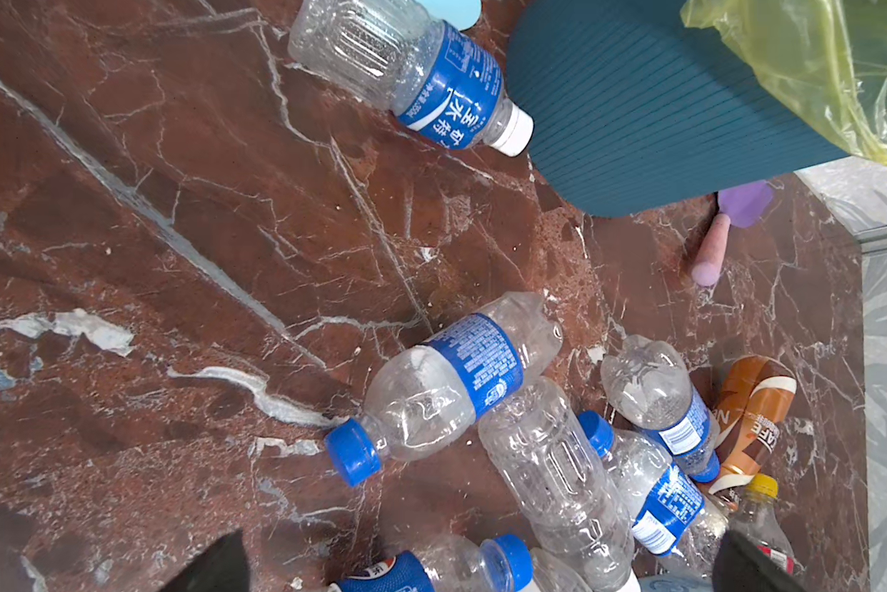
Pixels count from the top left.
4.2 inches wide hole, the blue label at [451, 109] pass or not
Yes
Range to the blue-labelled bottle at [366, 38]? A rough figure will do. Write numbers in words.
Eleven inches
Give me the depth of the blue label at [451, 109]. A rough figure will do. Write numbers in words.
Twelve inches
